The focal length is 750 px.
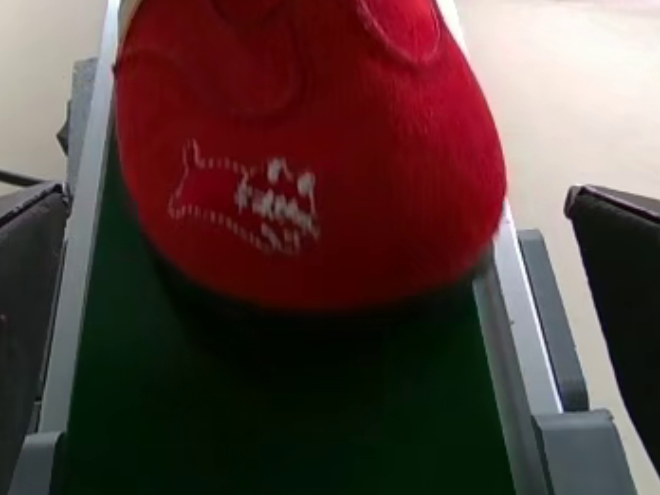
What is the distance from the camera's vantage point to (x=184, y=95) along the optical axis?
121 mm

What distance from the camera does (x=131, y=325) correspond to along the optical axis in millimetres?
137

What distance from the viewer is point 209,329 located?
5.29 inches

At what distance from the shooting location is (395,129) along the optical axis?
111 millimetres

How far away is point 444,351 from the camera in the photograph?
0.129m

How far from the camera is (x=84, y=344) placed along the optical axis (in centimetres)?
13.7

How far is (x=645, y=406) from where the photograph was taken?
0.091 m

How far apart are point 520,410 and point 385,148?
48mm

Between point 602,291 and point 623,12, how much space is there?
0.651ft

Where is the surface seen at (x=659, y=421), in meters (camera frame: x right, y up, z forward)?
(0.036, -0.019, 0.088)

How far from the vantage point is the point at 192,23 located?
11.9cm

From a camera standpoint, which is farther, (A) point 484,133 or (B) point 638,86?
(B) point 638,86

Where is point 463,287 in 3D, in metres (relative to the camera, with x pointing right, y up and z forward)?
(0.023, -0.007, 0.135)

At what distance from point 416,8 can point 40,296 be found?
7.1 cm

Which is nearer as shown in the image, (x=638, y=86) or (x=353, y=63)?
(x=353, y=63)

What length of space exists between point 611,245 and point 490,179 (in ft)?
0.092

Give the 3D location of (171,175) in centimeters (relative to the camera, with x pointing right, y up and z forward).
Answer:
(-2.6, 1.2, 12.2)

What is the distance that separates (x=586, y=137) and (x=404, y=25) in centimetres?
13.9

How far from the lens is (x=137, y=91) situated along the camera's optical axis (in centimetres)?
12.4

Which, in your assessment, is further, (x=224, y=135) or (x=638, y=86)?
(x=638, y=86)

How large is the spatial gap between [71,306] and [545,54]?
7.31 inches
